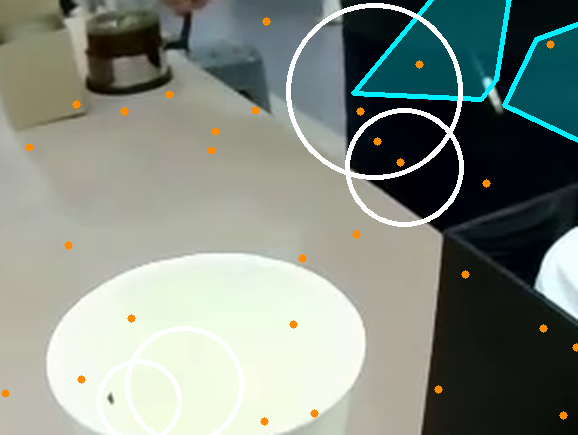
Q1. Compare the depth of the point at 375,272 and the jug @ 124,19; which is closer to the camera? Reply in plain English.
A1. Should be the point at 375,272.

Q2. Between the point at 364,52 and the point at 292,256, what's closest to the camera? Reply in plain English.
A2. That would be the point at 292,256.

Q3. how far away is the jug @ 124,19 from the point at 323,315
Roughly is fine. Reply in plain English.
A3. I get 69cm.

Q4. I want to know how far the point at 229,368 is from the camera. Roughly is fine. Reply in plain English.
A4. 28cm from the camera.

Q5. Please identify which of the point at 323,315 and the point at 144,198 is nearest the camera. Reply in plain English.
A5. The point at 323,315, by the look of it.

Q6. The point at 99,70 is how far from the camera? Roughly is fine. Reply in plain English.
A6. Roughly 88cm.

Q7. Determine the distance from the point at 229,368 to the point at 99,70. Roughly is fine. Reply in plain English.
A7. Just about 66cm.

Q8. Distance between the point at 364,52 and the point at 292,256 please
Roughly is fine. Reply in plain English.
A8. It comes to 33cm.

